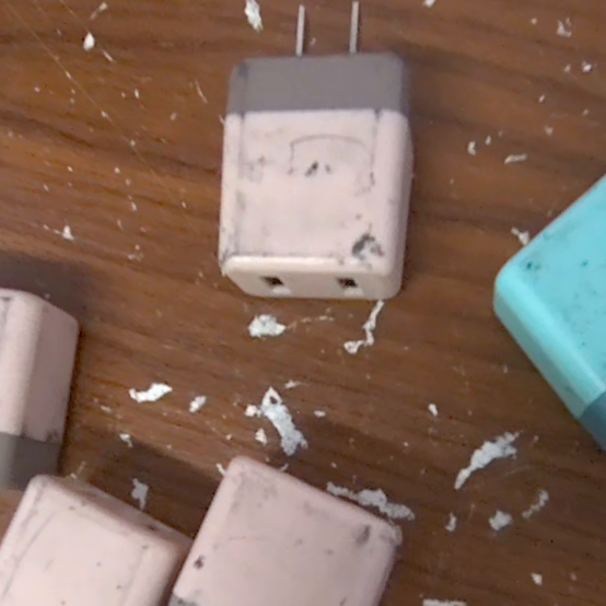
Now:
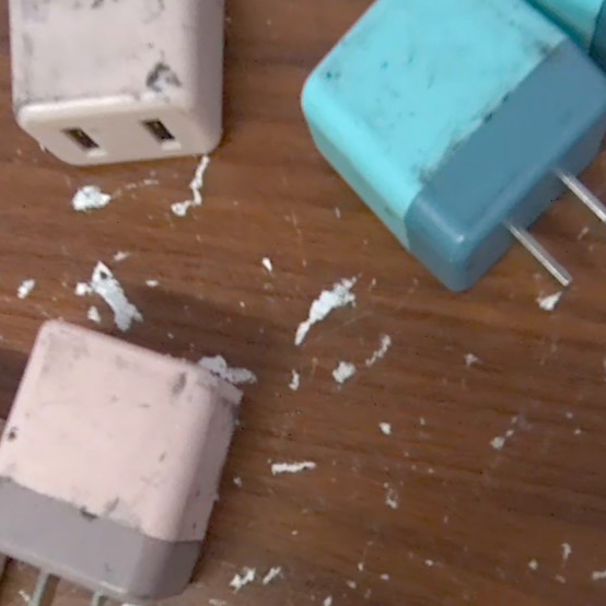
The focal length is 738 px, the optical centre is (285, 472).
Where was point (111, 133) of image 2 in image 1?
[303, 282]
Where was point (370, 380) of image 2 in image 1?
[525, 531]
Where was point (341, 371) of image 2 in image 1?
[498, 519]
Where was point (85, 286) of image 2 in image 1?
[255, 408]
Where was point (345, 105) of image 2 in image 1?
[542, 295]
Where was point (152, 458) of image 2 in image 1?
[333, 603]
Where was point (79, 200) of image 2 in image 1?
[255, 327]
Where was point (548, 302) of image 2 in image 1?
out of view
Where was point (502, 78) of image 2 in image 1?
out of view
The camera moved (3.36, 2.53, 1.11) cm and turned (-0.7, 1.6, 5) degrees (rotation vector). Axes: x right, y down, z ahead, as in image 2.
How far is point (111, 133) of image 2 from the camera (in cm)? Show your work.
Same point in image 1: (303, 282)
Lens distortion: small, but non-square pixels can throw off triangulation
Depth ≈ 16.0 cm
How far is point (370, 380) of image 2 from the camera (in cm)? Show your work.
Same point in image 1: (525, 531)
Lens distortion: small
With the camera's turn undone = (525, 531) rotated by (0.7, -1.6, -5) degrees = (506, 501)
Shift in x = 506 - 370 = 136 px
Pixels from centre = 506 - 285 = 221 px
Depth = (focal length * move right - pixels from centre * move ahead) / shift = (738 * 3.36 - 221 * 1.11) / 136 = (2479.68 - 245.31) / 136 = 2234.37 / 136 = 16.4 cm
